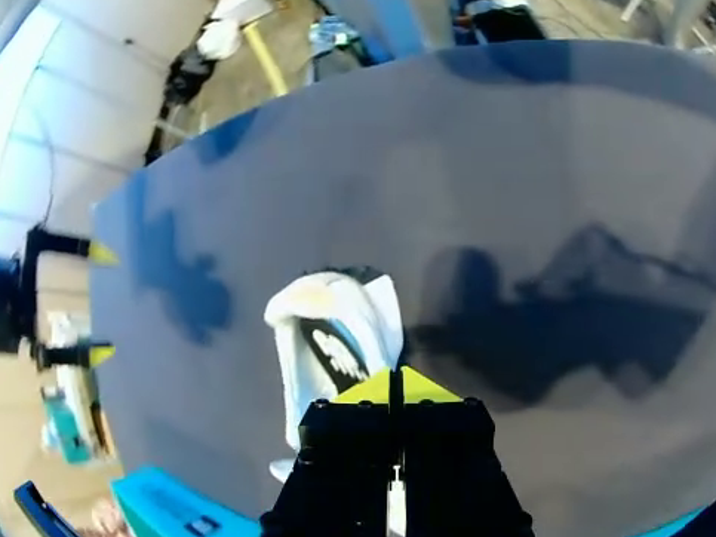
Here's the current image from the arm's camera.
Pixel <624, 312> appears at a camera distance of 21cm.
Pixel <408, 361> lies at roughly 30cm from the camera.
In this photo, of pixel <500, 444> and pixel <252, 187>, the one closer to the camera is pixel <500, 444>.
Pixel <572, 383> appears at a camera distance of 23cm.
Given pixel <463, 413> and pixel <522, 230>, the farther one from the lens is pixel <522, 230>.
